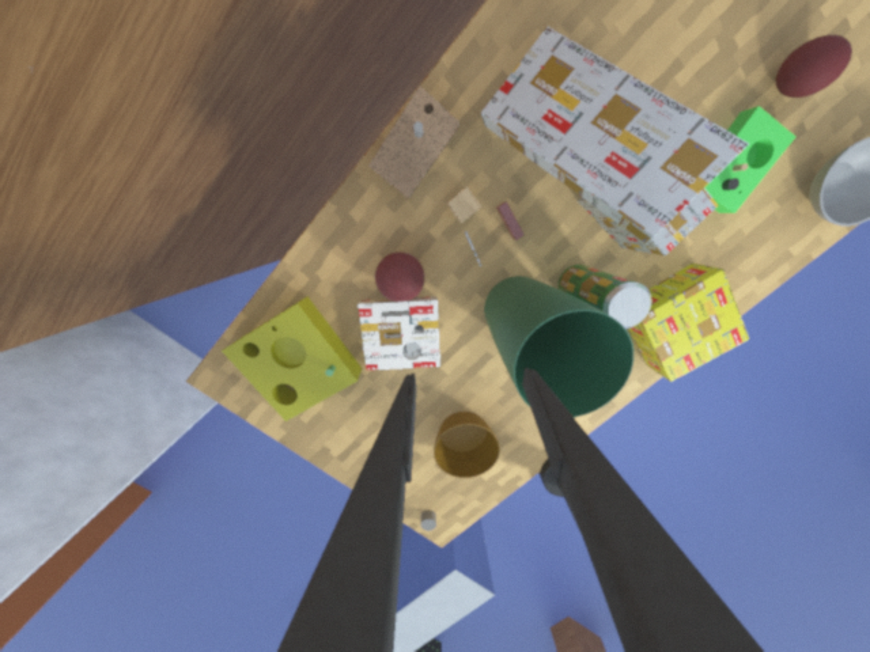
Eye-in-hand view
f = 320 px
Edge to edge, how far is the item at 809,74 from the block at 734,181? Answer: about 1.0 in
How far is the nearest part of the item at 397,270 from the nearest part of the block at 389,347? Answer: about 0.2 in
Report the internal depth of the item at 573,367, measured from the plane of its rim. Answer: about 7.7 in
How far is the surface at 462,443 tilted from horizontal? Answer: about 1°
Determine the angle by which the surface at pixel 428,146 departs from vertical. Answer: about 90°
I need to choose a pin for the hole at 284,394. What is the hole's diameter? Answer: about 1.4 in
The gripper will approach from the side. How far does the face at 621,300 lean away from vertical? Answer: about 89°
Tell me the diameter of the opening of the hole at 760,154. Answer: about 1.3 in
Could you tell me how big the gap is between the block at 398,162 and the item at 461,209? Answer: about 1.7 in
